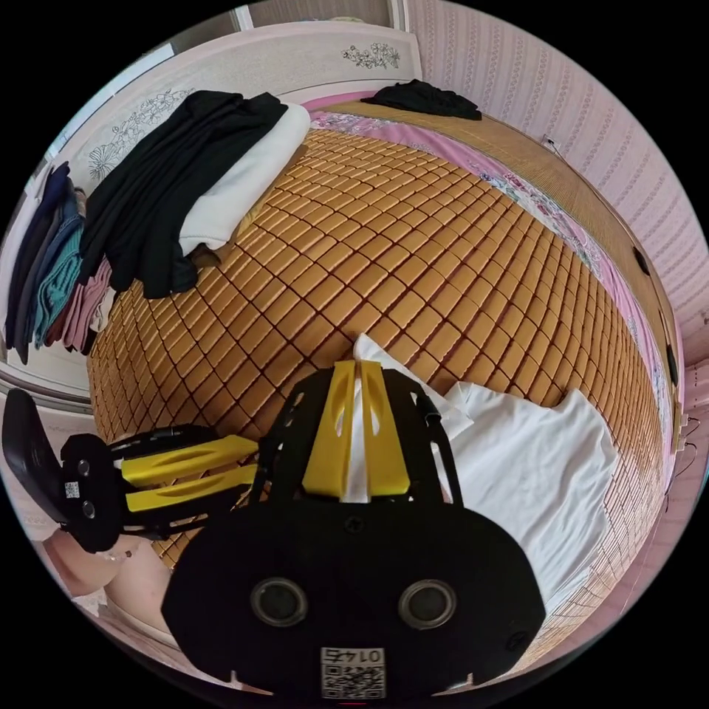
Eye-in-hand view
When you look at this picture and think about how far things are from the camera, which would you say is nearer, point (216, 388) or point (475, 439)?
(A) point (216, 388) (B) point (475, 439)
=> (B)
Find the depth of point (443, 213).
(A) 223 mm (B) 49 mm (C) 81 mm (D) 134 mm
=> (A)
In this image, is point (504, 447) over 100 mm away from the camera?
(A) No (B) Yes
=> (B)
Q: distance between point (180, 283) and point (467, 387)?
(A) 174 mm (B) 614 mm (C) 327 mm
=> (C)
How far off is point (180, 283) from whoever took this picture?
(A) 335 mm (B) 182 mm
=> (B)
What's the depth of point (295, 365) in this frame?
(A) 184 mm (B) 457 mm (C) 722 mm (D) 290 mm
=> (A)
